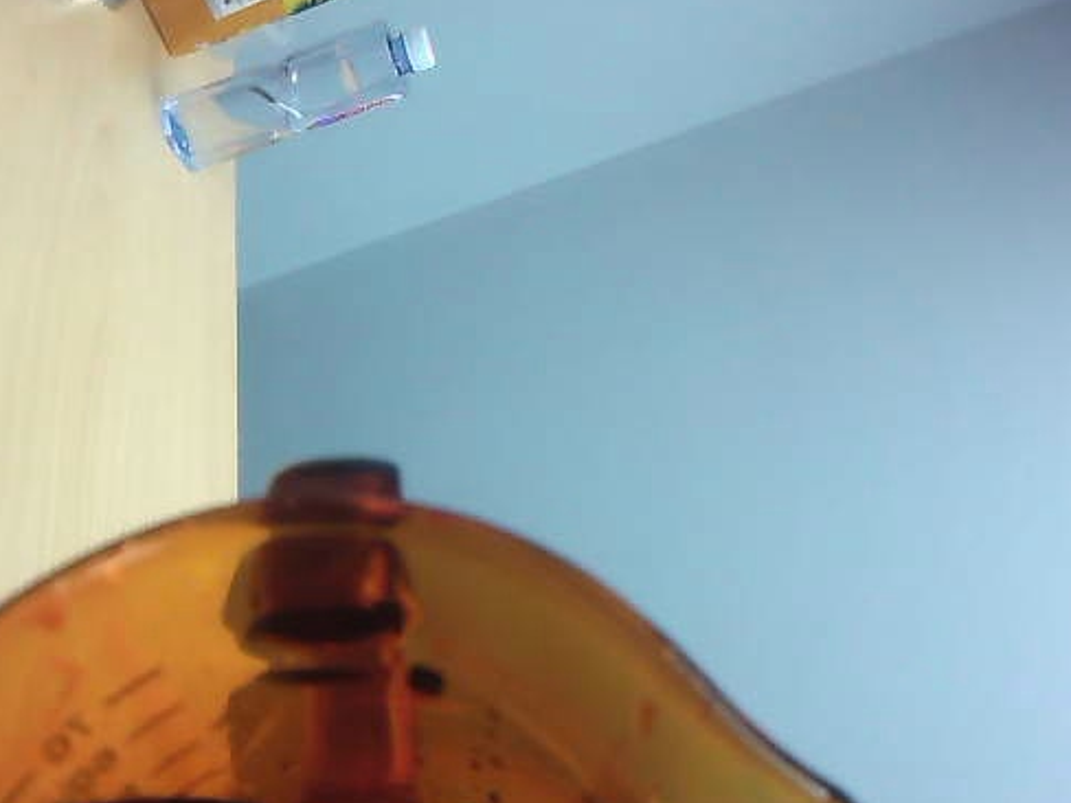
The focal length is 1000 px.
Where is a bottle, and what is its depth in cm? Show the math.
Location: (356, 73)
Edge pixels: (167, 141), (431, 46)
Size in the image = sqrt((431 - 167)**2 + (141 - 46)**2) = 281 px
Actual size ~ 23.4 cm
Distance = focal length * actual size / size in the image = 1000 * 23.4 / 281 = 83.3 cm
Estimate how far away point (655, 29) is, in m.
2.228
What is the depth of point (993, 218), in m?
2.051
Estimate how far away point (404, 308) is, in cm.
244.4
